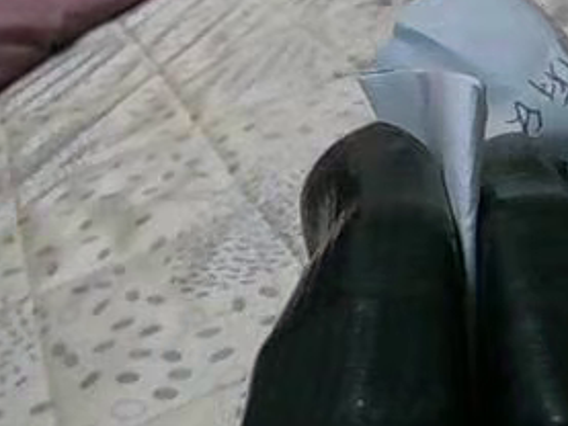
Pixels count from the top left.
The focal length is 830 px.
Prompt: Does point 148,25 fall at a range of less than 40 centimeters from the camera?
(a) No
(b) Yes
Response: (a)

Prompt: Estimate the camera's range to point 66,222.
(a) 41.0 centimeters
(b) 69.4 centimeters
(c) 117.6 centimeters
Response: (a)

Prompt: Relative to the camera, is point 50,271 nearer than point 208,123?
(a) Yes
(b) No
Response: (a)

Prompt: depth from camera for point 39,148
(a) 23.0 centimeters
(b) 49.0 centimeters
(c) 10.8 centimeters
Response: (b)

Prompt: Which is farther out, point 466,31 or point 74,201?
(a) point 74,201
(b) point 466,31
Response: (a)

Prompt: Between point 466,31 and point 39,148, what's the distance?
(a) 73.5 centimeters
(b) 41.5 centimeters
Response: (b)

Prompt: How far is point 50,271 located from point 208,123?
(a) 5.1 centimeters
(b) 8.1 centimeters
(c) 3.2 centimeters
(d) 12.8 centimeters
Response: (d)

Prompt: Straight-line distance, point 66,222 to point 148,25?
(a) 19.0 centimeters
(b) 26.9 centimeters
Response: (b)

